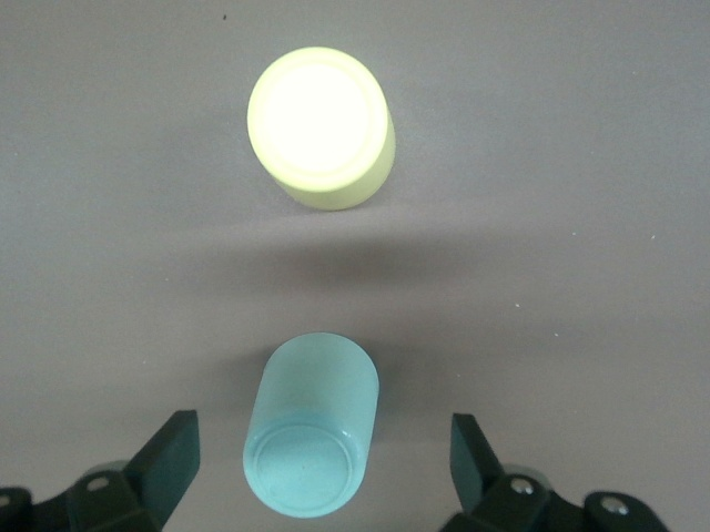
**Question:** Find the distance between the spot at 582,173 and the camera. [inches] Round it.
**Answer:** 10

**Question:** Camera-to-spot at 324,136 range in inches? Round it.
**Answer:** 7

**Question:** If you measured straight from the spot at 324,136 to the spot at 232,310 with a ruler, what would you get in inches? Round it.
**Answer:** 6

